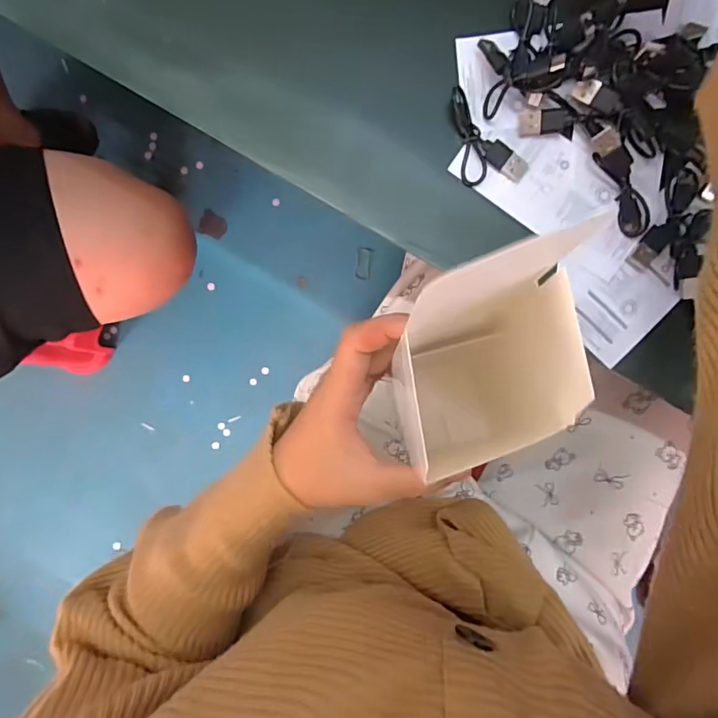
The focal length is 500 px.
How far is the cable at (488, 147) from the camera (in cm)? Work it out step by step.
Endpoints: (452, 88), (526, 172)
Real span ≈ 6.7 cm
Apparent span = √((526 - 452)² + (172 - 88)²) = 112 px
Depth = focal length · real span / apparent span = 500 · 6.7 / 112 = 29.9 cm
